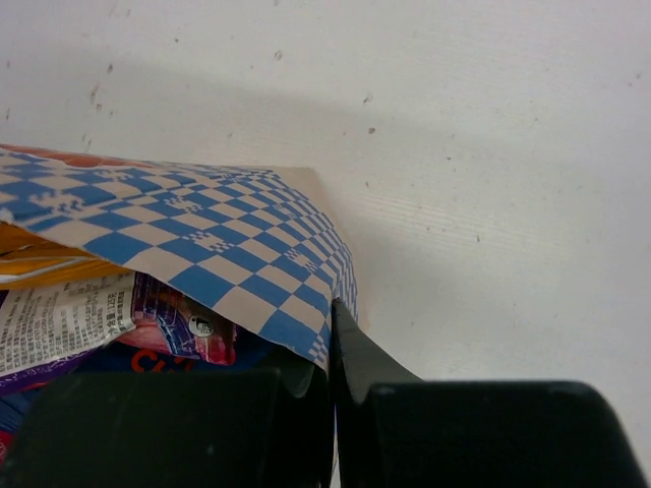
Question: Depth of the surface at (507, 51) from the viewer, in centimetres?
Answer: approx. 33.3 centimetres

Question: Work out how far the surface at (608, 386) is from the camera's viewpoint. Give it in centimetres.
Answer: approx. 33.9 centimetres

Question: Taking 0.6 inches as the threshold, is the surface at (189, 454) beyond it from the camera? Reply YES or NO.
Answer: YES

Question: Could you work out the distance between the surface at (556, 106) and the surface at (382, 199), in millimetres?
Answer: approx. 163 millimetres

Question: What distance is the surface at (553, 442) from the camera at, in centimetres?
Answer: approx. 3.1 centimetres

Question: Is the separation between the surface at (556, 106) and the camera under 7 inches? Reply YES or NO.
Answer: NO

